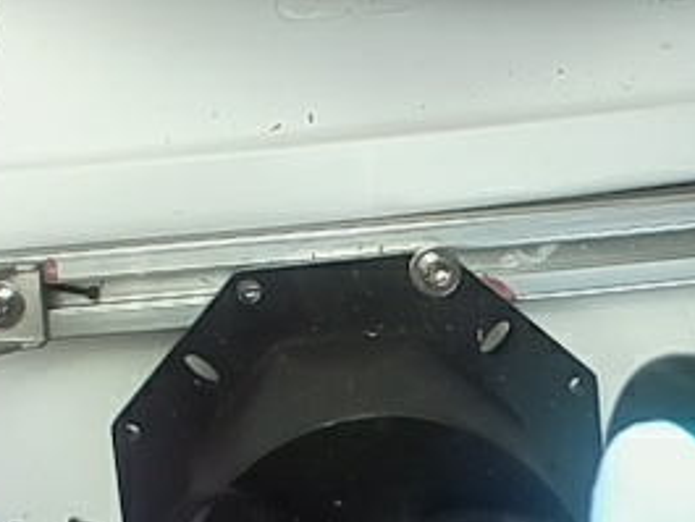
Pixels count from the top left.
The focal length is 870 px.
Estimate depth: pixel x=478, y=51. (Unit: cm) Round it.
27 centimetres
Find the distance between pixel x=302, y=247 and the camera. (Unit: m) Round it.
0.27 metres
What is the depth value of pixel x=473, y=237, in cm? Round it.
28 centimetres
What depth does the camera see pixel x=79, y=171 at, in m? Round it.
0.27 metres
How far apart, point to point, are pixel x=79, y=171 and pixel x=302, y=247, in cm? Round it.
8 centimetres
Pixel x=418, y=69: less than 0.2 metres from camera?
no
